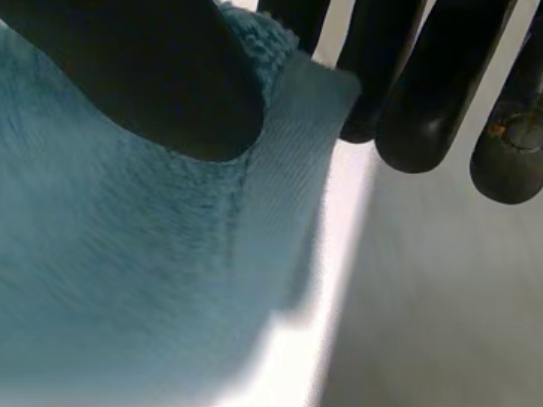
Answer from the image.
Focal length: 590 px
Prompt: Depth of the spot at column 380, row 186 from the viewer?
Response: About 70.4 centimeters.

Prompt: Depth of the spot at column 425, row 395 from the viewer?
Response: About 85.2 centimeters.

Prompt: Depth of the spot at column 461, row 310 from the viewer?
Response: About 75.9 centimeters.

Prompt: Depth of the spot at column 320, row 314 from the viewer?
Response: About 38.6 centimeters.

Prompt: Depth of the spot at column 519, row 359 from the viewer?
Response: About 77.3 centimeters.

Prompt: Depth of the spot at column 453, row 157 from the viewer?
Response: About 66.1 centimeters.

